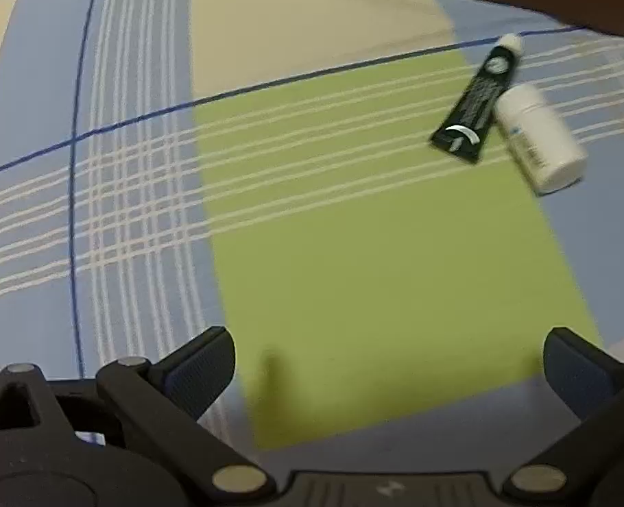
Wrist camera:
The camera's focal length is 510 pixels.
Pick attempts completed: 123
Between the point at (121, 267) and the small white bottle near (540, 139), how far is it (centimetres)? Leave out the unit.
20.2
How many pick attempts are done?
123 pick attempts have been completed.
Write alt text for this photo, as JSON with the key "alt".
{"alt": "An open black gripper above a blue and green patterned cloth, with a dark tube and a white bottle lying on it"}
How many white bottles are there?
Just one
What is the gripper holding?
The gripper isn't holding anything.
Does the point at (31, 61) appear deeper in the image than the point at (121, 267)?
Yep
